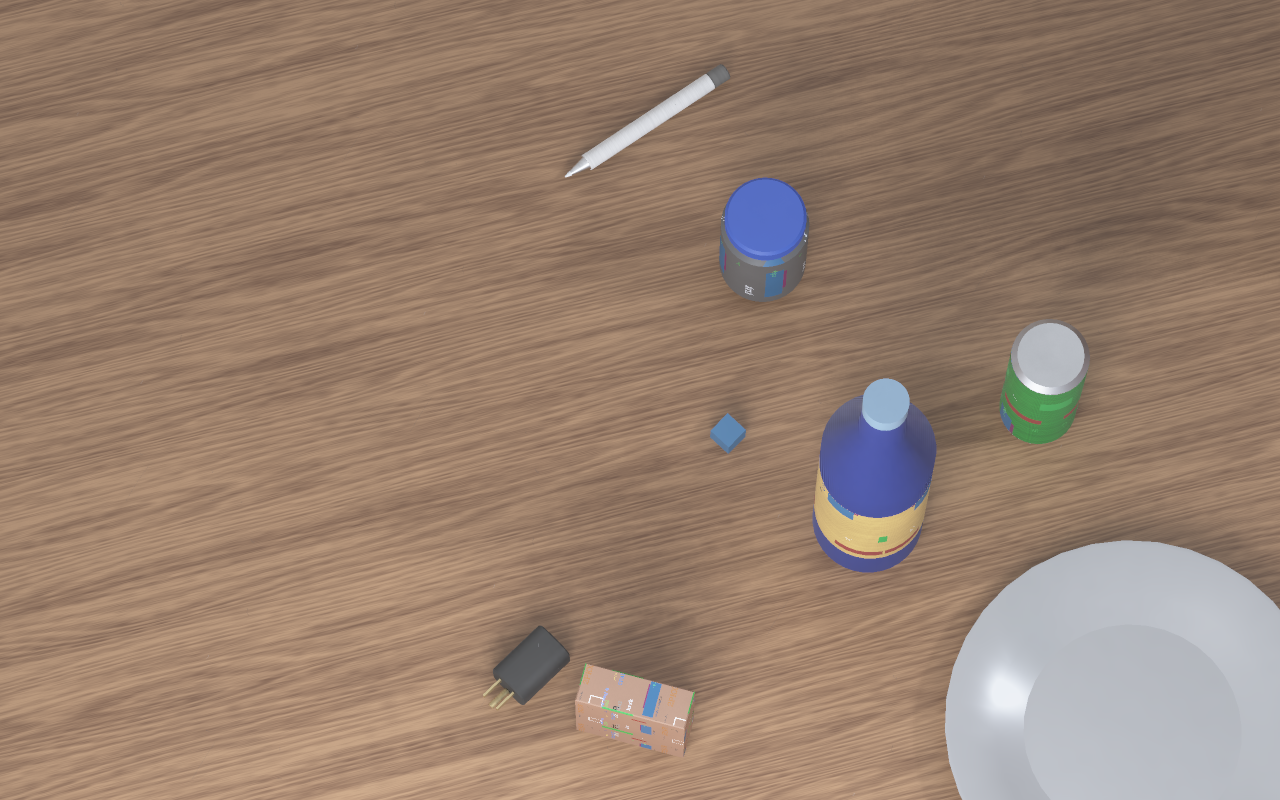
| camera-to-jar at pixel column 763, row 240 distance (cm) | 384 |
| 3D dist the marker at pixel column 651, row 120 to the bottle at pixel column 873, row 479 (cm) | 40 |
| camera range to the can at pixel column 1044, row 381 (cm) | 378 |
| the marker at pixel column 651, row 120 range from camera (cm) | 396 |
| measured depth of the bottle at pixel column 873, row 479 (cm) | 369 |
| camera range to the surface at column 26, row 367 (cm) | 393 |
